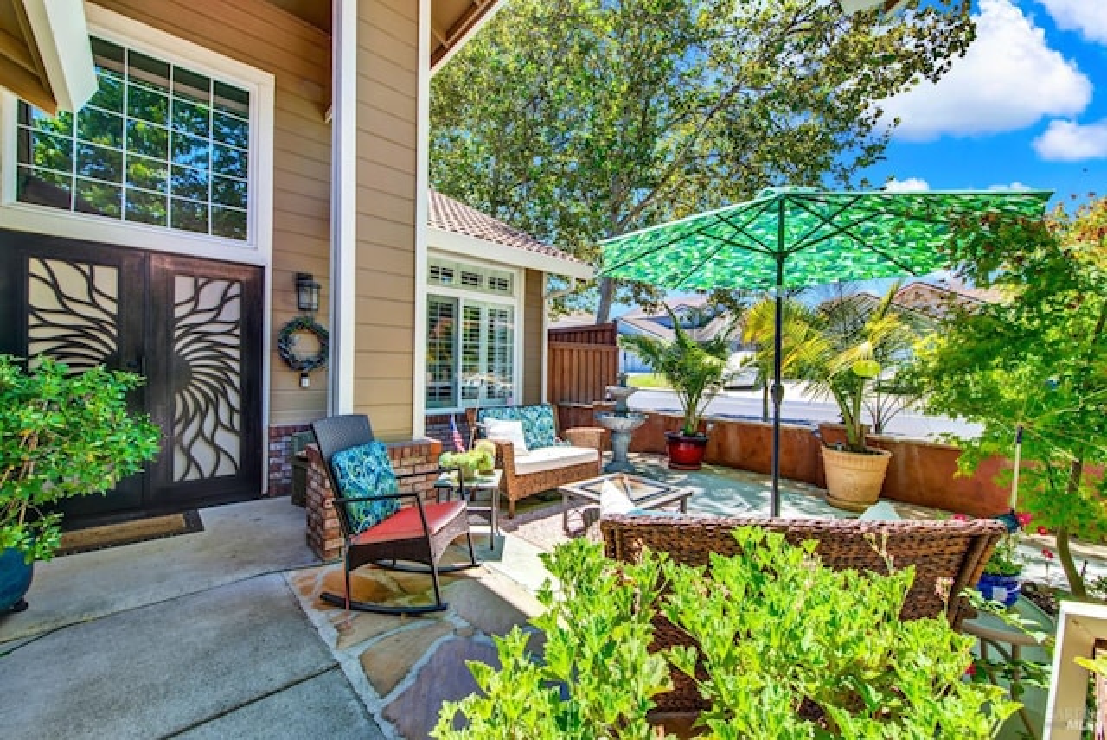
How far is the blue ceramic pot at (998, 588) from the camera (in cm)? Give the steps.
Edge pixels: (976, 588), (1020, 588)
True size: about 19.5 cm
Size in pixels = 1020 - 976 = 44 px
Focal length: about 470 px
Distance = focal length * true size / size in pixels = 470 * 19.5 / 44 = 208.3 cm
